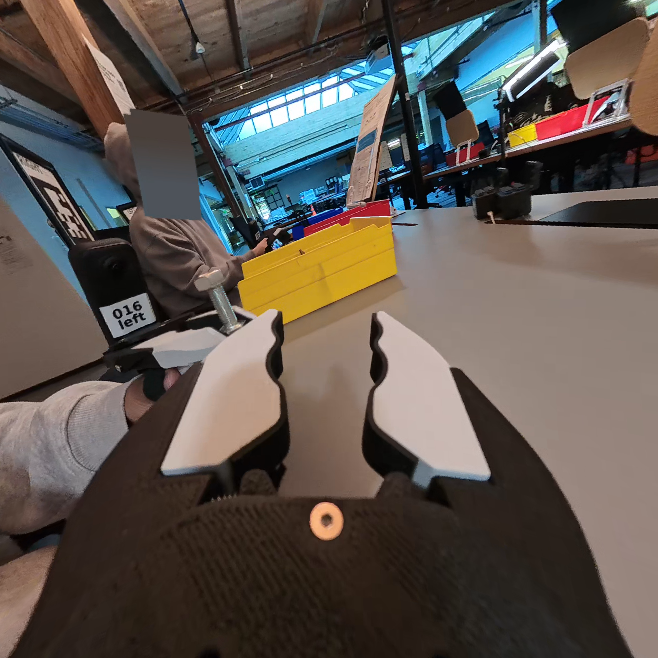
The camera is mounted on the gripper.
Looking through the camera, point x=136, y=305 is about 26 centimeters away.
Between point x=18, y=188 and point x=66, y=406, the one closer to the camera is point x=66, y=406.
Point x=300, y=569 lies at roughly 4 centimeters from the camera.
